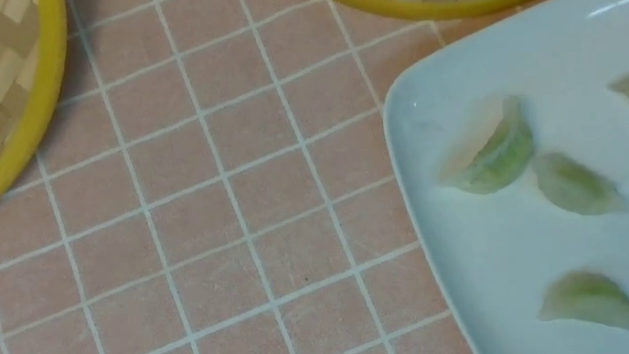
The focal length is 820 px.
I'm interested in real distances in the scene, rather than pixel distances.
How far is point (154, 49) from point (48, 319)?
16.9cm

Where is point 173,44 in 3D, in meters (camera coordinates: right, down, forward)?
(-0.084, -0.078, 0.493)

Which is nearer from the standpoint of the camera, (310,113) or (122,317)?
(122,317)

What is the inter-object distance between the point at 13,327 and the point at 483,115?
28.1 cm

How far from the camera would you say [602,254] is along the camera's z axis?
43.3cm

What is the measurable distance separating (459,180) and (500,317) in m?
0.075

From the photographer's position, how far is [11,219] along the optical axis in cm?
46.1

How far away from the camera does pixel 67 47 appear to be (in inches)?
19.51

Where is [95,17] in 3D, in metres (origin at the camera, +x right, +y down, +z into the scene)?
(-0.132, -0.095, 0.501)

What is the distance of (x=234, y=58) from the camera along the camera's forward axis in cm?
48.8

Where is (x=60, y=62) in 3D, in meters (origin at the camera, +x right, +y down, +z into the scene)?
(-0.141, -0.064, 0.462)

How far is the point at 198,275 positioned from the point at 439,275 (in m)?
0.129

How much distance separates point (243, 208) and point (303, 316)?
0.229 feet

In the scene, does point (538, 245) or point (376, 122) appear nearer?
point (538, 245)

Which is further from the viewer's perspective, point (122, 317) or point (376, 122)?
point (376, 122)

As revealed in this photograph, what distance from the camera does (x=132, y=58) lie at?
49.1 centimetres

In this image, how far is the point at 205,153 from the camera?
46.9 centimetres

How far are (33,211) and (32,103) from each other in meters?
0.060

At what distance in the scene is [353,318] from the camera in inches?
17.03

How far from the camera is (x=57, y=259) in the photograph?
1.480 ft

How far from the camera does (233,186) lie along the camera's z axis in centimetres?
46.1
